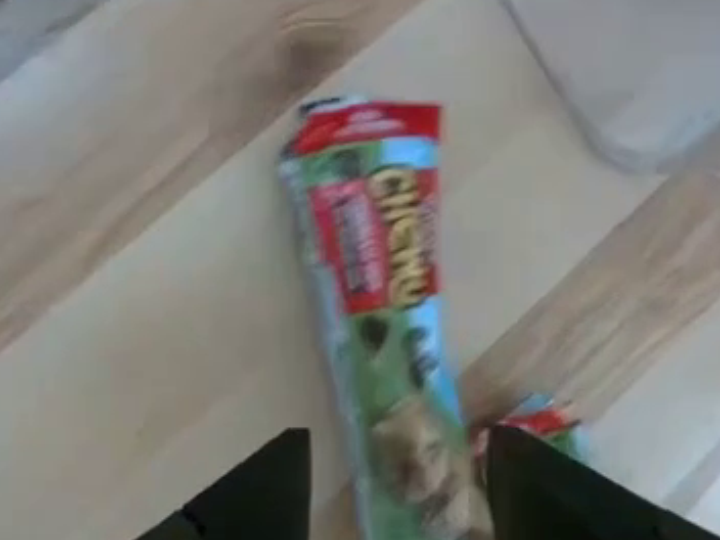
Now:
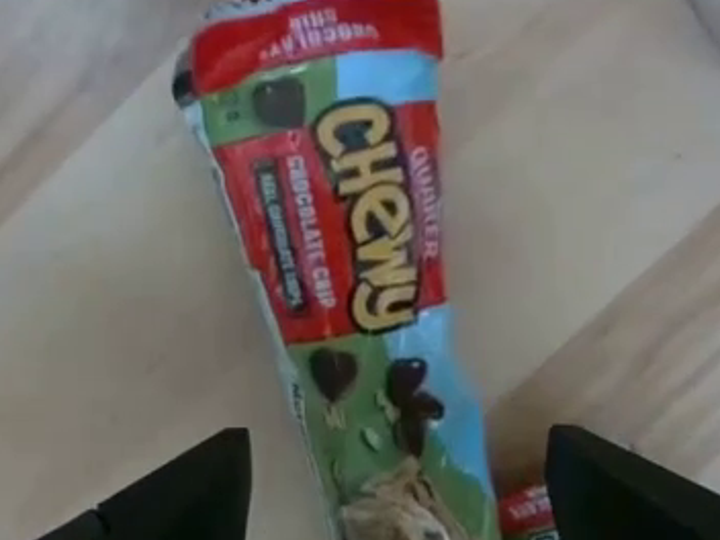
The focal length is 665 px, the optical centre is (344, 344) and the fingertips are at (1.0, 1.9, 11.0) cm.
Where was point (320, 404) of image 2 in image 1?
[364, 354]
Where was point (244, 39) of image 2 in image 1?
[328, 124]
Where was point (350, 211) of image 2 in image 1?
[389, 231]
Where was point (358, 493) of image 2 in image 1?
[385, 416]
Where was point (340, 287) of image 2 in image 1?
[383, 277]
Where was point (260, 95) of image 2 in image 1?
[338, 158]
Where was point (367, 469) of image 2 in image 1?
[391, 399]
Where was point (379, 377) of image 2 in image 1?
[402, 337]
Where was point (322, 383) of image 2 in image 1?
[367, 339]
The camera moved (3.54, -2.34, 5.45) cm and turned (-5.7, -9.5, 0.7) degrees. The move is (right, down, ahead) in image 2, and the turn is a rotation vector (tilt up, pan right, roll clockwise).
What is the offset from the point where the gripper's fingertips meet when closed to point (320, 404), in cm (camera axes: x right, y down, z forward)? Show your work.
Same point in image 1: (364, 354)
Lens distortion: small
With the camera's turn undone = (364, 354) rotated by (5.7, 9.5, -0.7) degrees = (476, 286)
Disparity in x = 476 - 320 = 156 px
Pixels from centre = 476 - 344 = 132 px
Depth = (focal length · move right - pixels from centre · move ahead) / disparity = (665 · 3.54 - 132 · 5.45) / 156 = (2354.1 - 719.4) / 156 = 1634.7 / 156 = 10.5 cm
Right of the camera = (x - centre x) · depth / focal length = (320 - 344) · 10.5 / 665 = -0.4 cm
Down from the camera = (y - centre y) · depth / focal length = (404 - 344) · 10.5 / 665 = 0.9 cm
From the fingertips = (right, down, depth) - fingertips = (-0.4, 0.9, 10.5) - (1.0, 1.9, 11.0) = (-1.4, -1.0, -0.5) cm
Between the fingers? maybe
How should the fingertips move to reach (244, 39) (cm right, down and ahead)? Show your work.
Same point in image 1: (328, 124)
Lens distortion: small
With the camera's turn undone = (328, 124) rotated by (5.7, 9.5, -0.7) degrees = (437, 45)
Disparity in x = 437 - 244 = 193 px
Pixels from centre = 437 - 344 = 93 px
Depth = (focal length · move right - pixels from centre · move ahead) / disparity = (665 · 3.54 - 93 · 5.45) / 193 = (2354.1 - 506.85) / 193 = 1847.25 / 193 = 9.6 cm
Right of the camera = (x - centre x) · depth / focal length = (244 - 344) · 9.6 / 665 = -1.4 cm
Down from the camera = (y - centre y) · depth / focal length = (39 - 344) · 9.6 / 665 = -4.4 cm
From the fingertips = (right, down, depth) - fingertips = (-1.4, -4.4, 9.6) - (1.0, 1.9, 11.0) = (-2.4, -6.3, -1.4) cm
Between the fingers? no
